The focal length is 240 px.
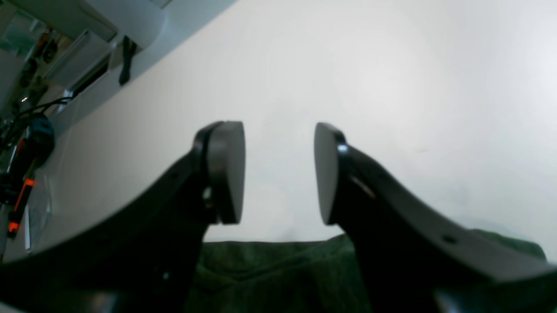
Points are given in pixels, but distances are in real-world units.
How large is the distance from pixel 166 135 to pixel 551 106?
0.359 m

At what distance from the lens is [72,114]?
0.516m

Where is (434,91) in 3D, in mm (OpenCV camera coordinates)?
(113, -48, 172)

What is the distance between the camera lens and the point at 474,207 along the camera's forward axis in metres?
0.138

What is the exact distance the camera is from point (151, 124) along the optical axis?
34.5 centimetres

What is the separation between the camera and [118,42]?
51.4 centimetres

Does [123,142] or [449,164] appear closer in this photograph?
[449,164]

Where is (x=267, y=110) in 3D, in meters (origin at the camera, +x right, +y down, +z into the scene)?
(-0.012, -0.048, 0.247)

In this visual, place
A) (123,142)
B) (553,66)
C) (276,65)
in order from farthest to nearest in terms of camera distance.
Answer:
1. (123,142)
2. (276,65)
3. (553,66)

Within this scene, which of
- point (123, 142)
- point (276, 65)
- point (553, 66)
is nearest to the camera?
point (553, 66)

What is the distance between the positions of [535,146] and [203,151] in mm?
180

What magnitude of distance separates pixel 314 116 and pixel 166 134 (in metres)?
0.209

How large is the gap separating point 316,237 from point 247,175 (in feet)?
0.289

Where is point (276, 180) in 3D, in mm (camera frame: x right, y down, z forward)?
(-3, 21, 212)

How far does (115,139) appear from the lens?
1.255 feet

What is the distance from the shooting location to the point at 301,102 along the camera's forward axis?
0.229 m

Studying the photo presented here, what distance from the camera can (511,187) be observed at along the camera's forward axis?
5.23 inches

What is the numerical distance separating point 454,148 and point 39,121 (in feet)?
2.395

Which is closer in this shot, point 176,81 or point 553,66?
point 553,66

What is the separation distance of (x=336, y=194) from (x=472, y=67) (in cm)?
15.9

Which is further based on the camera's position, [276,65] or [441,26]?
[276,65]

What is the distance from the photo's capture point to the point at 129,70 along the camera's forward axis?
446 millimetres

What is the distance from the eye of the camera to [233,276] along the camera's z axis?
0.612ft
